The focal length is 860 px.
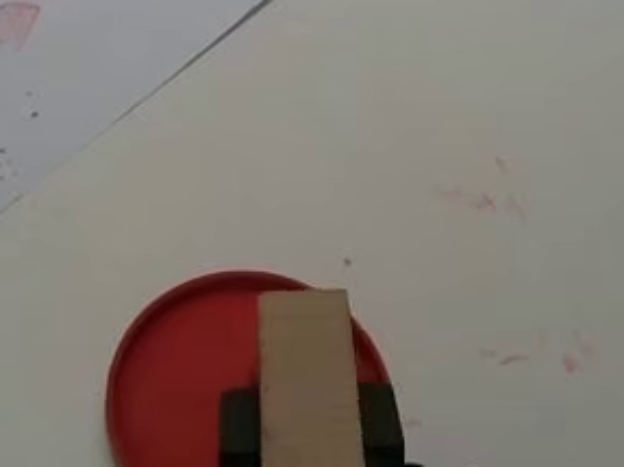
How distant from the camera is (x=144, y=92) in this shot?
0.829 feet

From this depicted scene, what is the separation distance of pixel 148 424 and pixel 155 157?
0.259 feet

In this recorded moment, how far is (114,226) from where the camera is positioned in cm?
23.1

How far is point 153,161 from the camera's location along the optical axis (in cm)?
24.2

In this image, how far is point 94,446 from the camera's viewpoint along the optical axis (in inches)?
8.07

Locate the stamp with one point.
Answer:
(309, 374)

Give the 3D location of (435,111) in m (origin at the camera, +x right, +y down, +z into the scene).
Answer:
(0.039, -0.038, 0.268)

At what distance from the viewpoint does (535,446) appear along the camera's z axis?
0.224 meters

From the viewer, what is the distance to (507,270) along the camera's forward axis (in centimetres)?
24.7

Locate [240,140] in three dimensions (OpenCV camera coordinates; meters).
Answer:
(-0.021, -0.028, 0.251)

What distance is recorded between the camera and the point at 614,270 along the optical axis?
25.3 cm

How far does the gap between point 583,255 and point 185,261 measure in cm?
11.6

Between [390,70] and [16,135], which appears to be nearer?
[16,135]

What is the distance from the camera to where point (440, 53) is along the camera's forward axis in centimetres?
27.9

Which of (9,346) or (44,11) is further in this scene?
(44,11)

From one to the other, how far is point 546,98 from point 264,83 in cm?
9.2

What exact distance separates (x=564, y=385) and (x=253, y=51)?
0.135 meters
